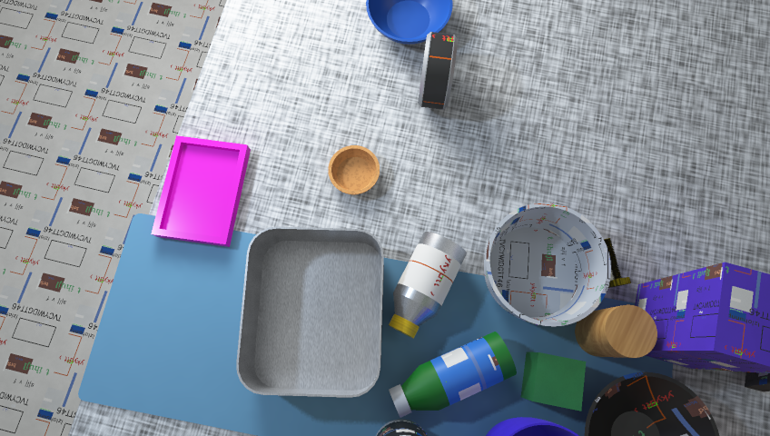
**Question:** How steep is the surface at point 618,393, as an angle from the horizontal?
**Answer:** 45°

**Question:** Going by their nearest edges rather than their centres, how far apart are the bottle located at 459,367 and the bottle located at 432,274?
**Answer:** 27 millimeters

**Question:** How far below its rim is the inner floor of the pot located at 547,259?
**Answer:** 59 millimeters

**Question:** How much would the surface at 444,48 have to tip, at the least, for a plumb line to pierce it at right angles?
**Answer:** 6°

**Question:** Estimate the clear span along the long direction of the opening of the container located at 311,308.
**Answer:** 162 millimeters

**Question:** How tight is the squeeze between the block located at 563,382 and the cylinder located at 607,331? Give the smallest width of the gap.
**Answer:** 19 millimeters

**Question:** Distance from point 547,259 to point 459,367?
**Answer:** 167 millimeters

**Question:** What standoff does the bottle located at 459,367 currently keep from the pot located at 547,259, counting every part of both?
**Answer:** 24 millimeters

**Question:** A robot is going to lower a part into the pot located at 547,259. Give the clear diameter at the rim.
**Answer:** 120 millimeters

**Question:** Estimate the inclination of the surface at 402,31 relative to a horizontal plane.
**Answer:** 1°

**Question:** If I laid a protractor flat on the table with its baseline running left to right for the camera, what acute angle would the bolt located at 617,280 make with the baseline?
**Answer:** 80°

